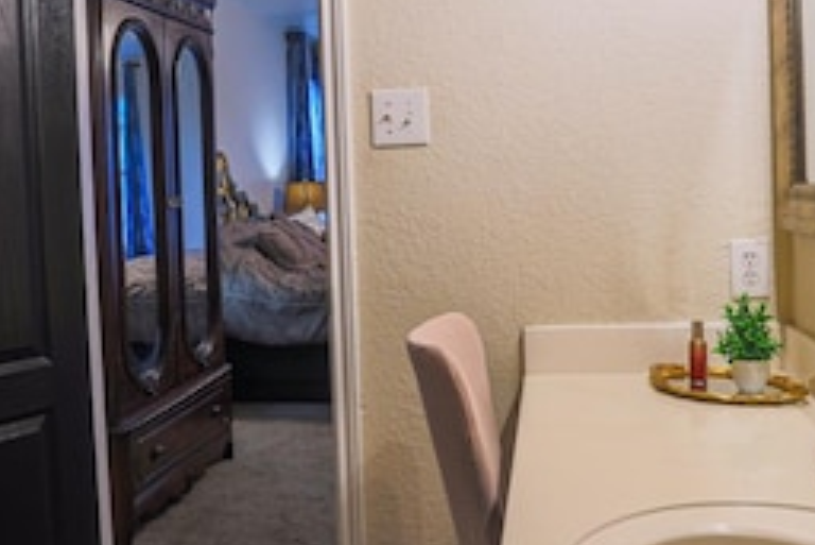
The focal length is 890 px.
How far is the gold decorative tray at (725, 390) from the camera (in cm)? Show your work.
Opposite edges: (648, 379), (810, 393)
True size ~ 30.6 cm
Size in pixels = sqrt((810 - 648)**2 + (393 - 379)**2) = 163 px
Distance = focal length * true size / size in pixels = 890 * 30.6 / 163 = 167.1 cm
